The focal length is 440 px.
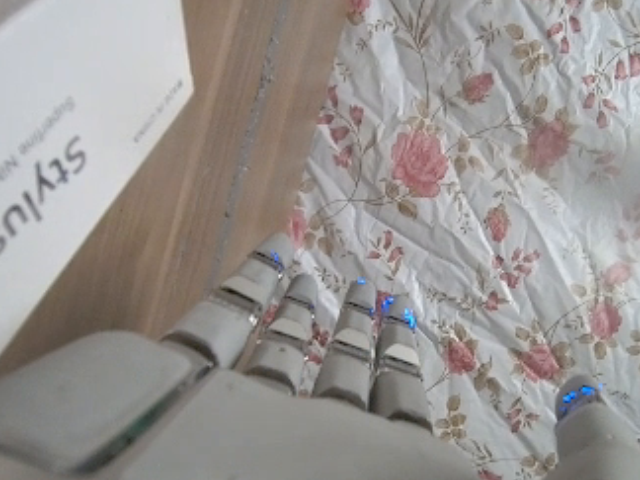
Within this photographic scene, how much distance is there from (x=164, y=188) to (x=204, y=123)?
44 mm

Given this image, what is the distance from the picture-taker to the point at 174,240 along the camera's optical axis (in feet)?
0.841

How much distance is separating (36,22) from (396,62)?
1.723ft

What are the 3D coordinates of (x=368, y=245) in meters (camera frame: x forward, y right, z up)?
(0.583, 0.067, -0.009)

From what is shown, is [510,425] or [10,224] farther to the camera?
[510,425]

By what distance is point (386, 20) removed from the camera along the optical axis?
58.8 cm

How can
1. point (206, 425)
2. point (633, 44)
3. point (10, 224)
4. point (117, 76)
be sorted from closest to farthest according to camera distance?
point (206, 425)
point (10, 224)
point (117, 76)
point (633, 44)

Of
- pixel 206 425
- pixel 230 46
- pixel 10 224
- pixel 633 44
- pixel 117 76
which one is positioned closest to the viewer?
pixel 206 425

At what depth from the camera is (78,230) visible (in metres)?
0.144

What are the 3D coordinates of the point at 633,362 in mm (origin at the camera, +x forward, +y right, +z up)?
(541, 438, -156)

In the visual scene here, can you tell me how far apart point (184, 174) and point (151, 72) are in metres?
0.088

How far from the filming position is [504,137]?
0.571 meters

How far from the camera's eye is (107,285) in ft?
0.661

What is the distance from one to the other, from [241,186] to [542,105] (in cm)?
42.5

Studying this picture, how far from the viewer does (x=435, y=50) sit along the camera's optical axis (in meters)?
0.580

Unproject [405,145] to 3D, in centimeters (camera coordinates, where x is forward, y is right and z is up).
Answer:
(58.1, 11.6, 11.2)

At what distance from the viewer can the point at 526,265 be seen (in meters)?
0.560

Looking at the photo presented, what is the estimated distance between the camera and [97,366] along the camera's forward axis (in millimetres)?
73

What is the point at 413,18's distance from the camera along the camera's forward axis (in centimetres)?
58.3

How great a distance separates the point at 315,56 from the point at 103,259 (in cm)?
33.9

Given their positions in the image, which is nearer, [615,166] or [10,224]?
[10,224]

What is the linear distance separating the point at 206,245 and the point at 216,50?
4.34 inches

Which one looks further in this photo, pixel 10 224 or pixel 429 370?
pixel 429 370
